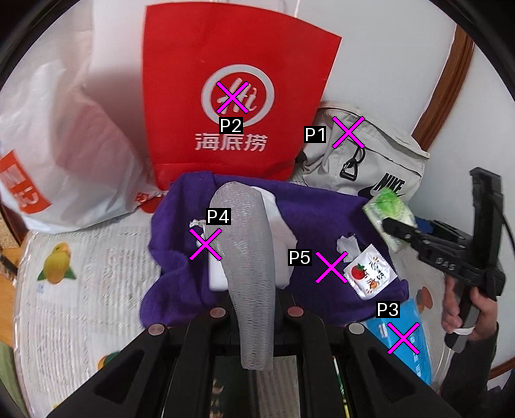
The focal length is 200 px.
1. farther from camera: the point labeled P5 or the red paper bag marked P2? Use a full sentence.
When the point labeled P5 and the red paper bag marked P2 are compared by camera distance, the farther is the point labeled P5.
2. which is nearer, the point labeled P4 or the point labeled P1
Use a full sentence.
Looking at the point labeled P4 and the point labeled P1, the camera sits closer to the point labeled P4.
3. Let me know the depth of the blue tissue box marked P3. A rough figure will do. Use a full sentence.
The distance from the camera to the blue tissue box marked P3 is 16 cm.
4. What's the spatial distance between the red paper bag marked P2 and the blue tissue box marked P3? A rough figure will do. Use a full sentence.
The segment joining the red paper bag marked P2 and the blue tissue box marked P3 has a length of 36 cm.
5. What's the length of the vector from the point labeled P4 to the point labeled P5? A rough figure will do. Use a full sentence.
The straight-line distance between the point labeled P4 and the point labeled P5 is 18 cm.
